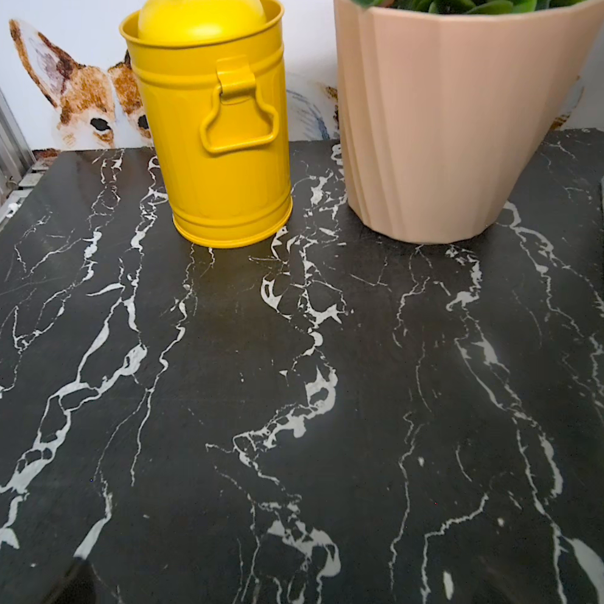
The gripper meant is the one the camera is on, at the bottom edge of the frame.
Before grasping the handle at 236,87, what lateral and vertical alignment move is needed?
Left: 2.4cm, then up: 10.5cm
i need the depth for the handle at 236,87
21.1cm
